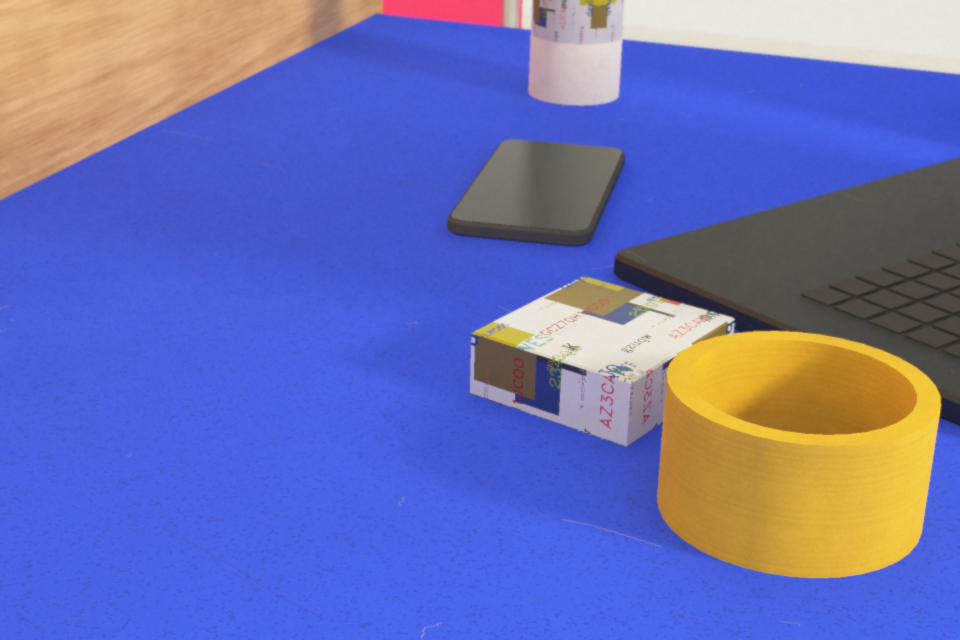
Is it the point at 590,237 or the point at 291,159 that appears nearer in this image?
the point at 590,237

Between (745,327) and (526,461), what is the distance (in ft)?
0.517

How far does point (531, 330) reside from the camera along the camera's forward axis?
0.640 metres

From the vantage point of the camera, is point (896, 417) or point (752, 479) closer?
point (752, 479)

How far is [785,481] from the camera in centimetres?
51.6

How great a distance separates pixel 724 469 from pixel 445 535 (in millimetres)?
96

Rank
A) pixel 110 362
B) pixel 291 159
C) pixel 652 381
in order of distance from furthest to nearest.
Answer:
1. pixel 291 159
2. pixel 110 362
3. pixel 652 381

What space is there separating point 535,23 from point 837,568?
599 mm

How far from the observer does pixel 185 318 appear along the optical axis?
71.2 centimetres

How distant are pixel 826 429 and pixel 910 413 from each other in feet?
0.213

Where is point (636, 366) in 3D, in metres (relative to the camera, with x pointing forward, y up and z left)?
(0.611, -0.017, -0.059)

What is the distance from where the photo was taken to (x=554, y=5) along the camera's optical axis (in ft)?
3.400

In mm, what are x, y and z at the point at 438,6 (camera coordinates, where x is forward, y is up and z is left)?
(2460, 474, 63)

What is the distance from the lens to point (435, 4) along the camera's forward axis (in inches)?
96.74

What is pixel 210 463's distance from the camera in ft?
1.932

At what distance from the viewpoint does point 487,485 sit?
57.9 cm

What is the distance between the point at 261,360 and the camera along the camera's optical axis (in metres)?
0.673

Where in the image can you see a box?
(589, 357)
